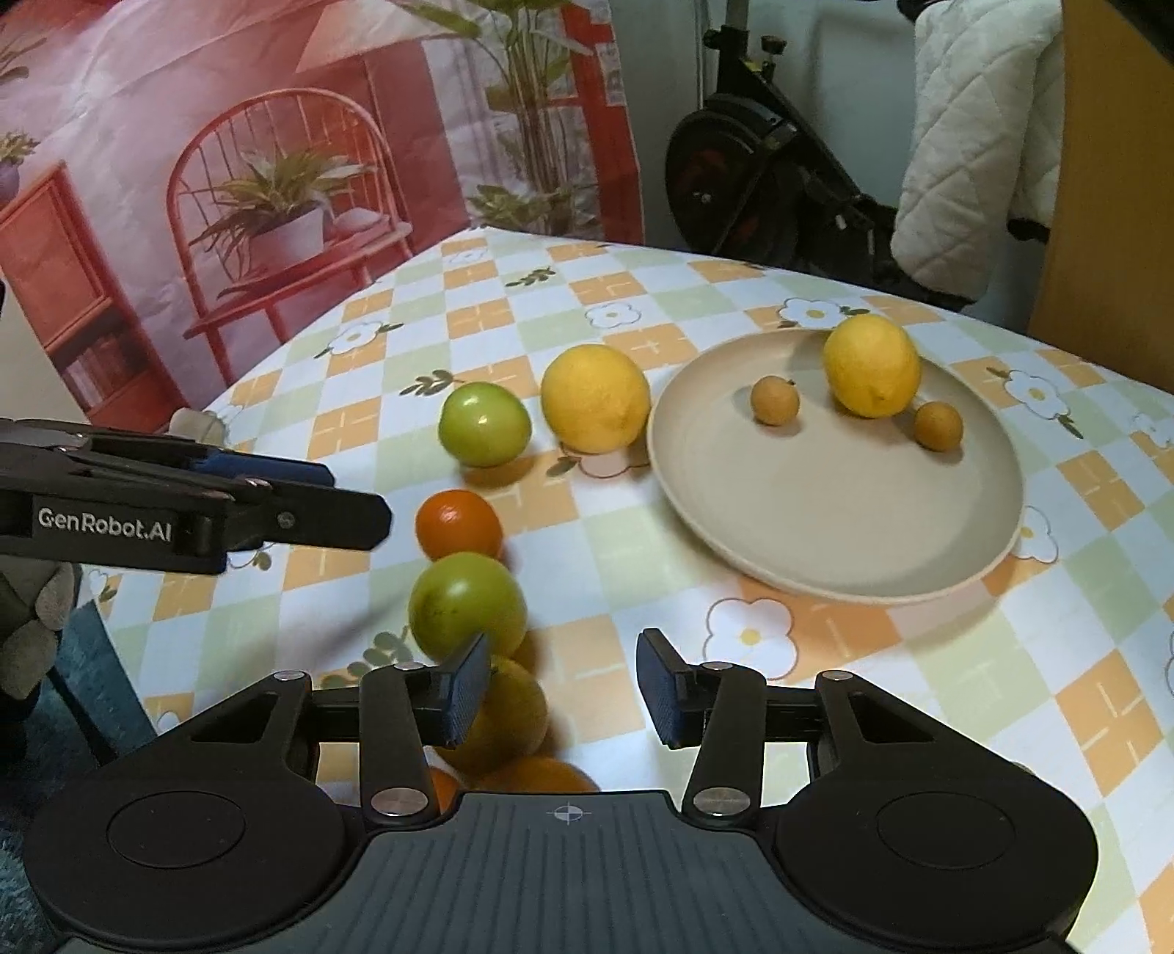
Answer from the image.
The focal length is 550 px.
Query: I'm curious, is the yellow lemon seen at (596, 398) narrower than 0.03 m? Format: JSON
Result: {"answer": false}
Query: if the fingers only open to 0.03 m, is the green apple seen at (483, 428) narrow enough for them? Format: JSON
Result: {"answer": false}
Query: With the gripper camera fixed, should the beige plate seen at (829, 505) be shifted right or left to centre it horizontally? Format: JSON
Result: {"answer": "left"}
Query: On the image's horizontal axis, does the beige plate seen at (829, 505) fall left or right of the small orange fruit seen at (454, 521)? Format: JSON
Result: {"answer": "right"}
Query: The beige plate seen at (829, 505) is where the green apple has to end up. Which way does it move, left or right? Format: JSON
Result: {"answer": "right"}
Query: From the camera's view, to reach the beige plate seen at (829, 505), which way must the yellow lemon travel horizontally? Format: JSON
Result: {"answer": "right"}
